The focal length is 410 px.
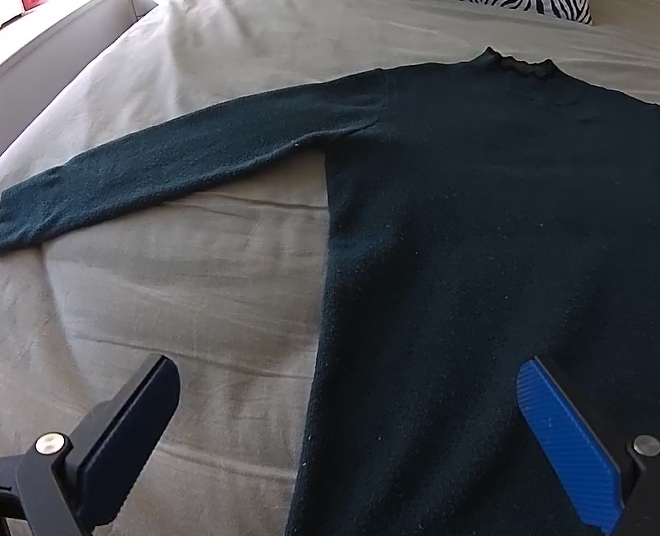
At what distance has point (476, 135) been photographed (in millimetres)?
360

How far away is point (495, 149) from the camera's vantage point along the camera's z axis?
1.135ft

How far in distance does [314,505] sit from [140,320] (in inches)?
6.38

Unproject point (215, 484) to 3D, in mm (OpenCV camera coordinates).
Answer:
(-62, 118, 195)

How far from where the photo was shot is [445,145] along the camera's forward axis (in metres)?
0.350

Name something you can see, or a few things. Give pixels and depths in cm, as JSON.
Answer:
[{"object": "dark teal long-sleeved sweater", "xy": [513, 255], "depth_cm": 26.8}, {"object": "beige cover", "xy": [184, 308], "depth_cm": 26.2}]

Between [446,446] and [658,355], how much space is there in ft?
0.528

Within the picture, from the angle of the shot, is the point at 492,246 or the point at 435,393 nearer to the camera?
the point at 435,393

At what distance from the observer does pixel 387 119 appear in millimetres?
377

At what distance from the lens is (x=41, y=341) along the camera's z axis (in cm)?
24.1

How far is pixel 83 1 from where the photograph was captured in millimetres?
1163

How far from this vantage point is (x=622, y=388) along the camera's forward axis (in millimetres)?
198

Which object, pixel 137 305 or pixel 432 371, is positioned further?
pixel 137 305

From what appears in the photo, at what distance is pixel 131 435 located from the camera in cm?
8.2

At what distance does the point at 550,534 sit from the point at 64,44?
167.8 centimetres

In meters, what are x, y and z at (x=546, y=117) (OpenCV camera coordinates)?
(0.236, -0.161, 0.382)

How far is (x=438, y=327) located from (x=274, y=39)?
19.57 inches
